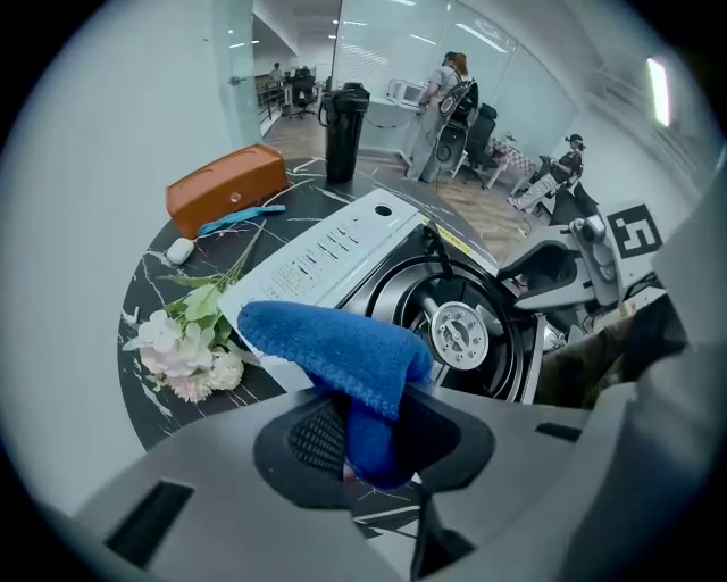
Of the blue cloth at [329, 347] and the point at [485, 383], the one in front from the camera's view is the blue cloth at [329, 347].
Of the point at [469, 365] and the point at [415, 399], the one in front from the camera's view is the point at [415, 399].
Of the point at [282, 209] and the point at [453, 323], the one in front from the camera's view is the point at [453, 323].
The point at [241, 213] lies at roughly 274 millimeters from the camera.
The camera is separated from the point at [273, 171] by 284 millimeters.
